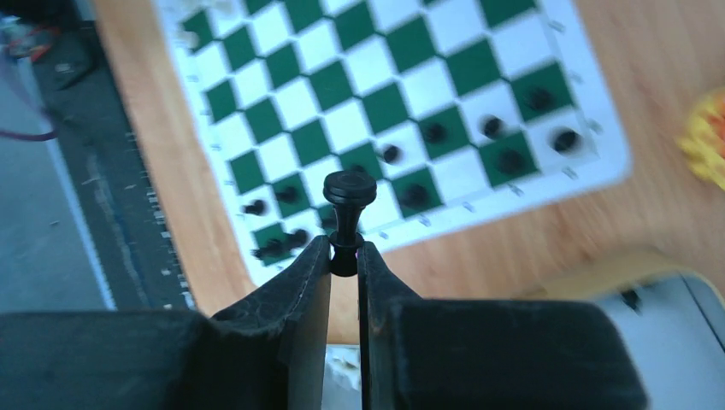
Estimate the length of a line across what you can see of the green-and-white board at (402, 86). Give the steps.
Physical span ≈ 34.2 cm
Endpoints: (201, 145), (585, 34)
Apparent span = √((585 − 201)² + (145 − 34)²) = 400 px
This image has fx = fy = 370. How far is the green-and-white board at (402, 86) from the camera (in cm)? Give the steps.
Distance = focal length × physical span / apparent span = 370 × 34.2 / 400 = 31.6 cm
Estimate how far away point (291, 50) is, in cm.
32.6
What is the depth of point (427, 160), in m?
0.296
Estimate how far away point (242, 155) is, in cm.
35.6
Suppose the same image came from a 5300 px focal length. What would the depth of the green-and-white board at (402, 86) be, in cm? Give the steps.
Distance = focal length × physical span / apparent span = 5300 × 34.2 / 400 = 453.2 cm
